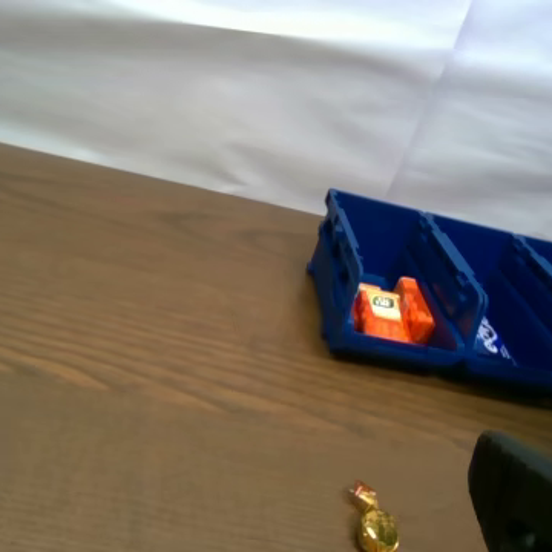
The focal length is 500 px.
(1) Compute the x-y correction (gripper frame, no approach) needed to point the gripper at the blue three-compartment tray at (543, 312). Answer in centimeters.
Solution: Shift 25.7 centimeters right and 14.2 centimeters down.
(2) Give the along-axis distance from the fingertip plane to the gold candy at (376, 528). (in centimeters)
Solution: Estimated 11.1 centimeters.
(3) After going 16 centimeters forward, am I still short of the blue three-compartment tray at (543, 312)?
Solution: yep
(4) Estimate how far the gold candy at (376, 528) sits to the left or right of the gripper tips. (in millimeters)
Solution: About 76 millimeters right, I think.
